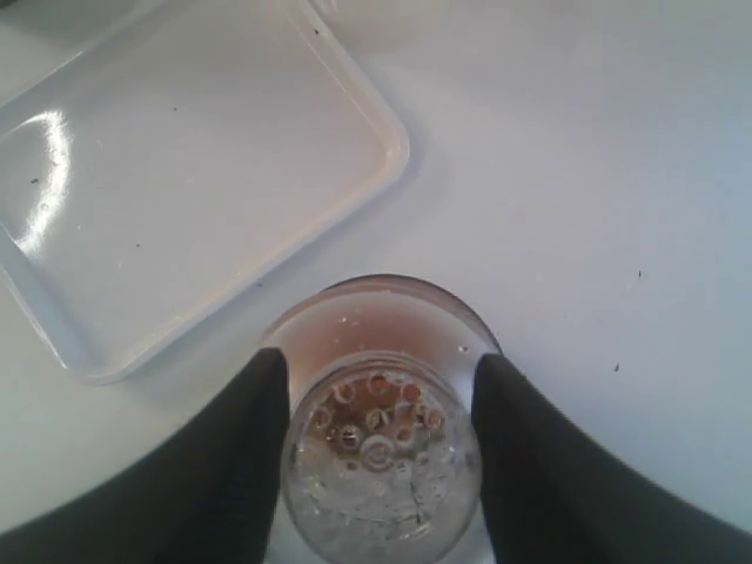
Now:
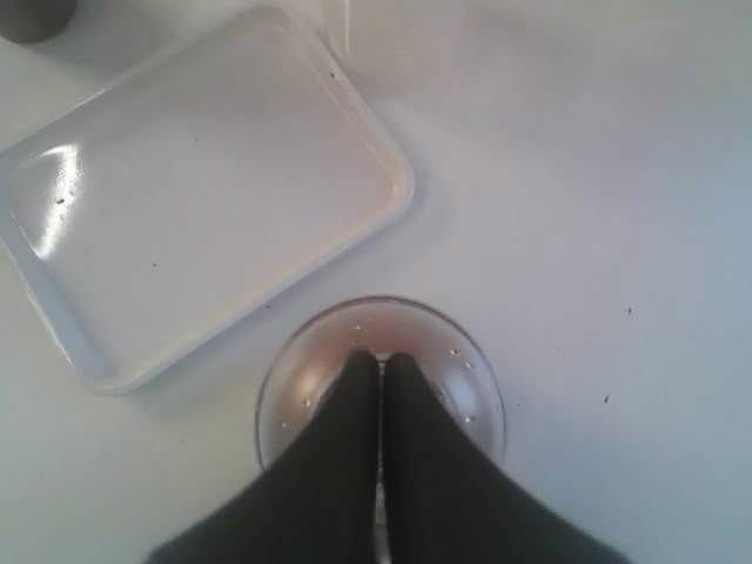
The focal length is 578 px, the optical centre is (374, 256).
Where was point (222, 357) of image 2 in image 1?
[215, 340]
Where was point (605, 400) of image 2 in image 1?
[615, 369]
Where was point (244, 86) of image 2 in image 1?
[222, 48]
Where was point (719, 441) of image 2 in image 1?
[739, 406]
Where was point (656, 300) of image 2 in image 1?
[671, 260]
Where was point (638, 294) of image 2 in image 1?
[652, 255]
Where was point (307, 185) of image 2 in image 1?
[294, 153]
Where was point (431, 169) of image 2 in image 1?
[427, 130]
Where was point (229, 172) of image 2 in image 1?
[211, 142]
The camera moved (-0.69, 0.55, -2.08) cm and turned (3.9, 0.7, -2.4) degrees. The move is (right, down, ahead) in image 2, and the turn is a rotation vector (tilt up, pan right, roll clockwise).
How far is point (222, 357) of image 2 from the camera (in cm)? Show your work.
In image 1: (215, 340)
Lens distortion: small
With the camera's turn undone = (215, 340) rotated by (-3.9, -0.7, 2.4) degrees = (201, 374)
Disparity in x = 201 - 222 = -21 px
Pixels from centre = 201 - 374 = -173 px
Depth = (focal length × move right - pixels from centre × move ahead) / disparity = (578 × (-0.69) - (-173) × (-2.08)) / (-21) = (-398.82 - 359.84) / (-21) = -758.66 / (-21) = 36.1 cm
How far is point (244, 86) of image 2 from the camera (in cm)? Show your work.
In image 1: (222, 48)
Lens distortion: small
With the camera's turn undone = (222, 48) rotated by (-3.9, -0.7, 2.4) degrees = (226, 85)
Disparity in x = 226 - 244 = -18 px
Pixels from centre = 226 - 374 = -148 px
Depth = (focal length × move right - pixels from centre × move ahead) / disparity = (578 × (-0.69) - (-148) × (-2.08)) / (-18) = (-398.82 - 307.84) / (-18) = -706.66 / (-18) = 39.3 cm
